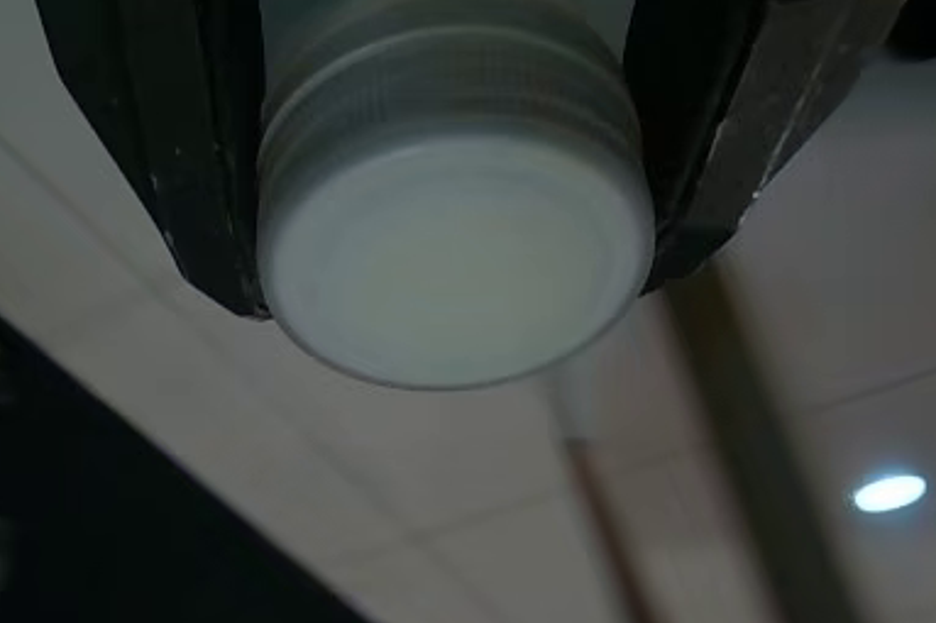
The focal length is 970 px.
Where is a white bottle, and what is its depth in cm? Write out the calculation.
Position in the image: (458, 206)
Opposite edges: (267, 98), (626, 98)
Span in the image = 626 - 267 = 359 px
Physical span: about 2.8 cm
Depth = focal length * physical span / span in the image = 970 * 2.8 / 359 = 7.6 cm
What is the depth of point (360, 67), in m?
0.073
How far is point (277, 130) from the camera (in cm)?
7.6
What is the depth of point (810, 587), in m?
0.446
